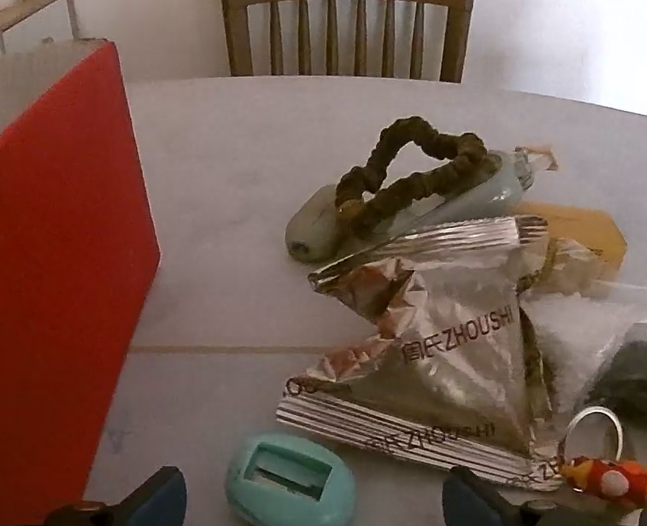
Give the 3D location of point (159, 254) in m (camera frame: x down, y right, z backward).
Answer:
(-0.005, -0.076, -0.249)

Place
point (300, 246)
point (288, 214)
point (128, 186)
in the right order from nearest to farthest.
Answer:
1. point (128, 186)
2. point (300, 246)
3. point (288, 214)

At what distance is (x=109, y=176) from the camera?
0.627 ft

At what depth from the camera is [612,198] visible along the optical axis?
311 mm

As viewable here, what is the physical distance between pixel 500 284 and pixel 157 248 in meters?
0.152

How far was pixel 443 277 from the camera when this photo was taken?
0.171 m

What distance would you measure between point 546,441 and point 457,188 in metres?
0.105

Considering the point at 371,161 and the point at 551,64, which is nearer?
the point at 371,161

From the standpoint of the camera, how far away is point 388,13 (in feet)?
3.157

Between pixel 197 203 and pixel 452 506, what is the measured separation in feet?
0.713

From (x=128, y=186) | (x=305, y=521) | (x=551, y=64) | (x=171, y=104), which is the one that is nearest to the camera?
(x=305, y=521)

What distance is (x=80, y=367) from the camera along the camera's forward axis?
0.543 feet

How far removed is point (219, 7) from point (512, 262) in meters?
0.993

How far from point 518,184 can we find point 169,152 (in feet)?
0.731

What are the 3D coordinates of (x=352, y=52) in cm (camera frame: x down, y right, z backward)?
(-41.1, 5.7, -101.6)

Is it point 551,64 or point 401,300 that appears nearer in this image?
point 401,300

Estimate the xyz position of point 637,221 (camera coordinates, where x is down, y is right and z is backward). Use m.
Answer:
(-0.031, 0.188, -0.294)

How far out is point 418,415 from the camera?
0.166 metres

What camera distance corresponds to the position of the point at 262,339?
216mm

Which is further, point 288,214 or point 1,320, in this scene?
point 288,214

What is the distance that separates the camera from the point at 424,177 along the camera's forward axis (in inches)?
8.78

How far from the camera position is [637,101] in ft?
3.688

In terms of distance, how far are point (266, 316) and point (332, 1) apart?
35.15 inches
